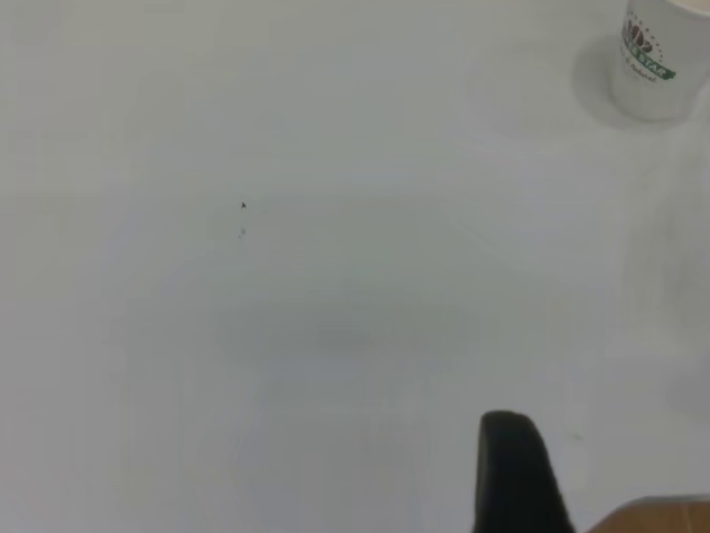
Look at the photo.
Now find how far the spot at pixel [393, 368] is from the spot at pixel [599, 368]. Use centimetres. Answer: 12.6
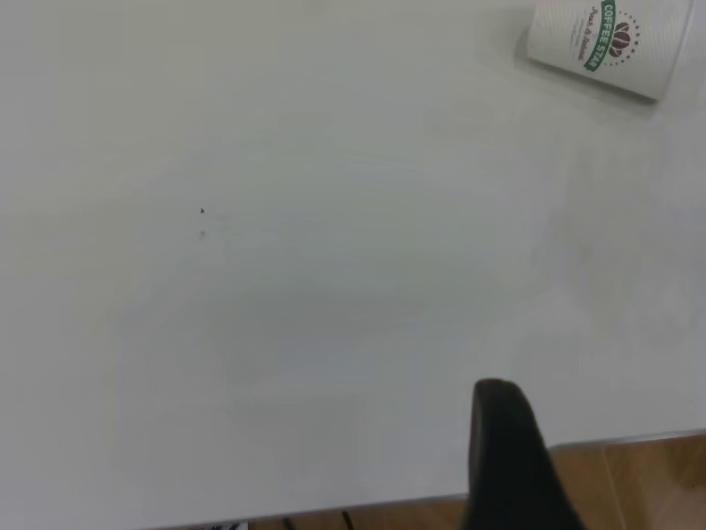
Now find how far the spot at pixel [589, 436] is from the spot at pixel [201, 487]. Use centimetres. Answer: 26.0
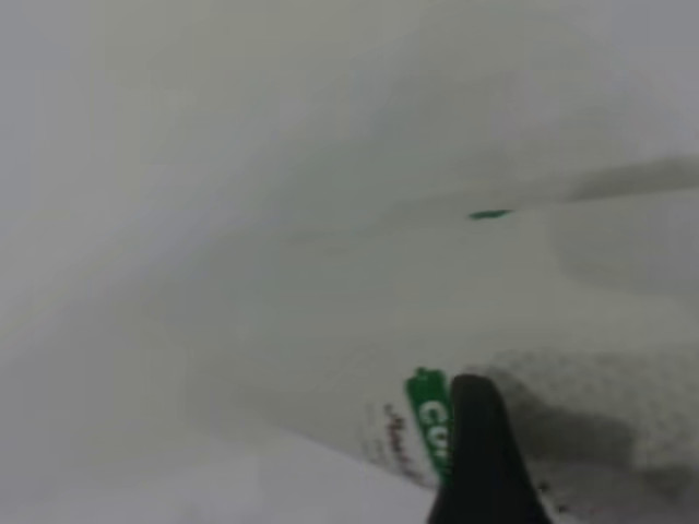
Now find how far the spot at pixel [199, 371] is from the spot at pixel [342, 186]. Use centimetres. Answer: 9.0
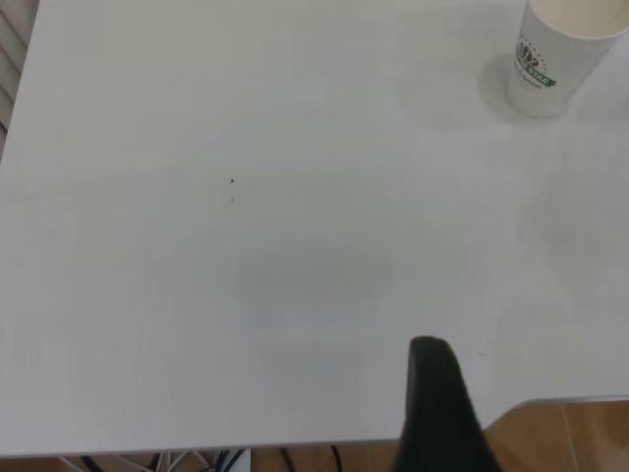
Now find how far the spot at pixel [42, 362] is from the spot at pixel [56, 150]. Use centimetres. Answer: 20.3
